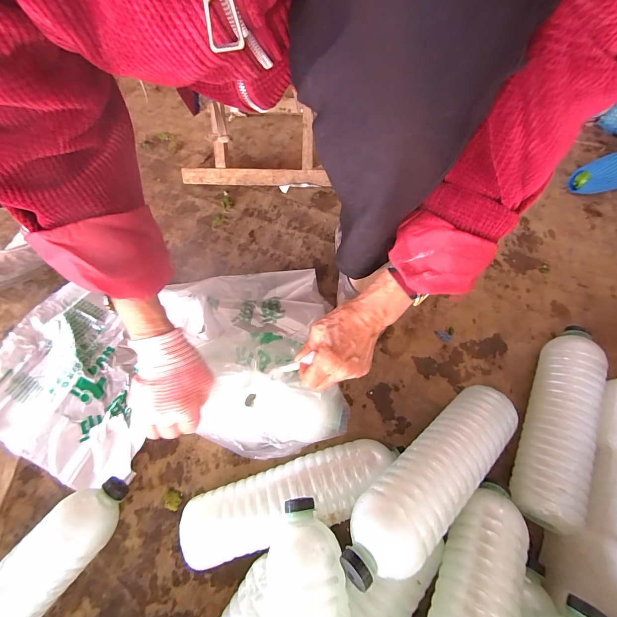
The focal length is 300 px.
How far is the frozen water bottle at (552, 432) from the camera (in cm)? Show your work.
Edges: (574, 329), (542, 527)
Real size ≈ 25.4 cm
Size in pixels = √((574 − 542)² + (527 − 329)²) = 201 px
Distance from the camera = focal length × real size ÷ size in pixels = 300 × 25.4 ÷ 201 = 37.9 cm
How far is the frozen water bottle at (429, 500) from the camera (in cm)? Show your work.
Edges: (495, 389), (354, 585)
Real size ≈ 26.3 cm
Size in pixels = √((495 − 354)² + (585 − 389)²) = 241 px
Distance from the camera = focal length × real size ÷ size in pixels = 300 × 26.3 ÷ 241 = 32.7 cm
